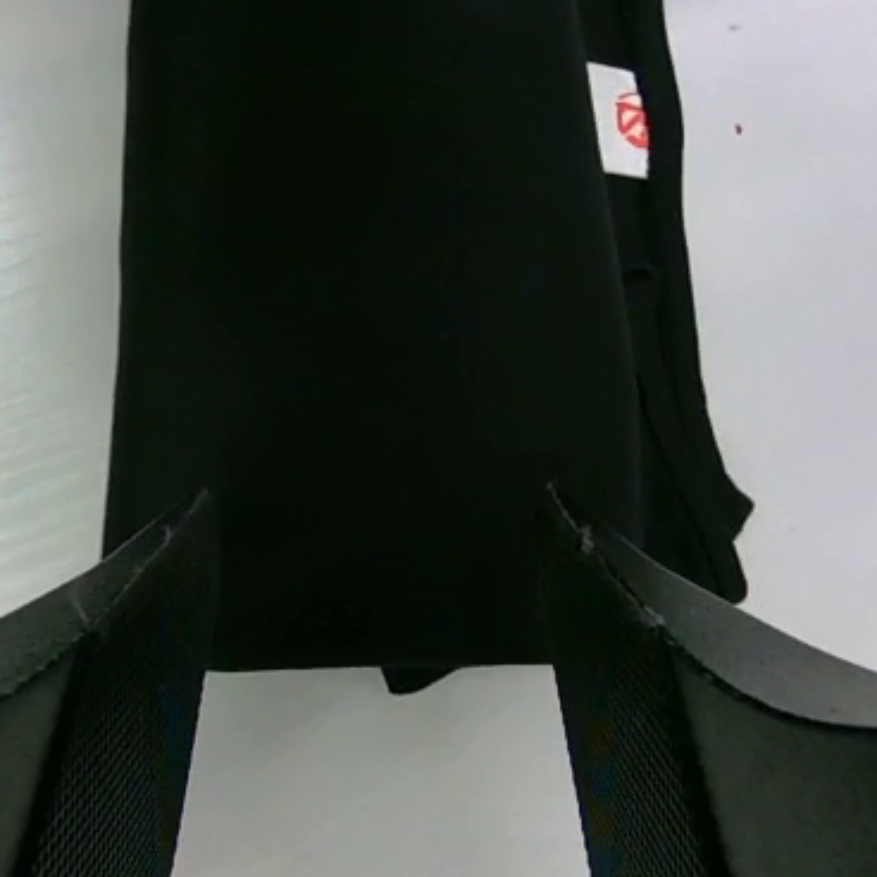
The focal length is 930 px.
Would moving the gripper right in the camera's view bring it closer to the label located at [627, 113]? -> yes
Say someone nudges the label located at [627, 113] straight toward the middle of the picture. Would it slide left or right? -> left
